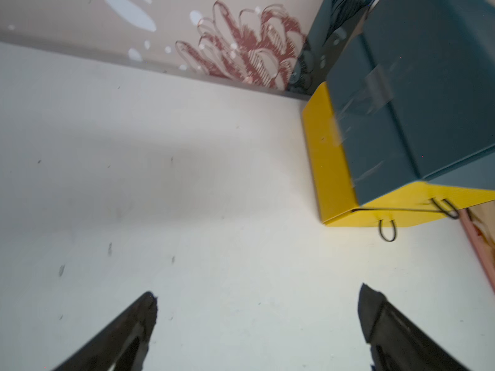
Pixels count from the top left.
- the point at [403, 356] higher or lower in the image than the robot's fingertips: lower
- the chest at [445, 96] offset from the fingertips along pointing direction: 12.0 cm
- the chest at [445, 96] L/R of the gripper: right
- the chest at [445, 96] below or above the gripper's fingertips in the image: above
